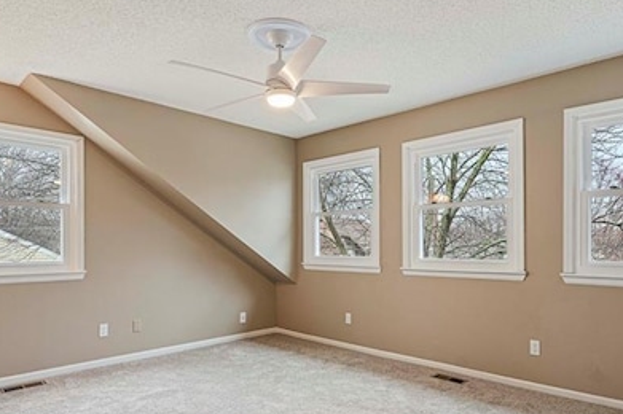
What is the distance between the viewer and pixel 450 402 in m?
3.52

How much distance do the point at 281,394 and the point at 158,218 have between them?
2.47 metres

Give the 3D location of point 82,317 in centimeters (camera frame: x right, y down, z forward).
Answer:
(-220, 108, 460)

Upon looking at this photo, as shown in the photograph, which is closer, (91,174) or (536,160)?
(536,160)

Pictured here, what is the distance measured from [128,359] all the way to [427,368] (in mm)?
3046

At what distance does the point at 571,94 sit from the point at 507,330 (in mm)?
2027

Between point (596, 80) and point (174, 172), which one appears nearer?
point (596, 80)

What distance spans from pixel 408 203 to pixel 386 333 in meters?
1.43

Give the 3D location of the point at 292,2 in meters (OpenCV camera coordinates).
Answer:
(-0.10, -1.16, 2.78)

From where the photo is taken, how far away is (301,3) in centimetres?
280

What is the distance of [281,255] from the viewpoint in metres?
5.88

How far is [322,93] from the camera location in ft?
10.7

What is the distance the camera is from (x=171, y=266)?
208 inches

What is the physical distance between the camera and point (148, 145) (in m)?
4.72

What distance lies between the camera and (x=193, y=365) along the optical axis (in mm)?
4662

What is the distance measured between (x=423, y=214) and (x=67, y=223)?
136 inches

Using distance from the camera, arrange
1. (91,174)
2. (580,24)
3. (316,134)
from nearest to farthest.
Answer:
(580,24) < (91,174) < (316,134)

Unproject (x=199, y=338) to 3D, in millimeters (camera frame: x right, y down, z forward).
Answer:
(-1291, 1543, 5476)

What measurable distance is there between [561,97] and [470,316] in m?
2.03

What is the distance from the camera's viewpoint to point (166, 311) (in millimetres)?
5201

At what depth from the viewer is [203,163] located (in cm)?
518

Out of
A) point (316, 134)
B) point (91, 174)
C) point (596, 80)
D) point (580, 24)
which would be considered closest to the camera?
point (580, 24)

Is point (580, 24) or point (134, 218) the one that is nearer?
point (580, 24)
